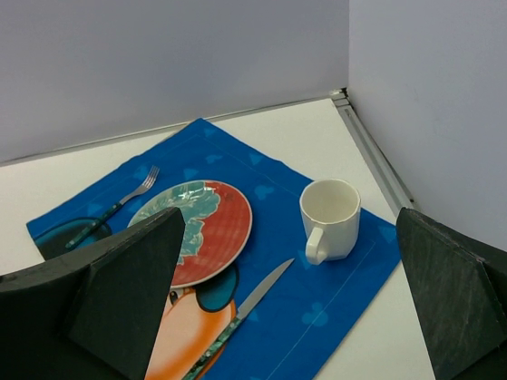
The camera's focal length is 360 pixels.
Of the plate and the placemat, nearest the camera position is the placemat.
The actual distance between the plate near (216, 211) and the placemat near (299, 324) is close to 24.4 cm.
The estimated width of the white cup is 7.4 cm.
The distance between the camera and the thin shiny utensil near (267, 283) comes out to 52.6 cm.
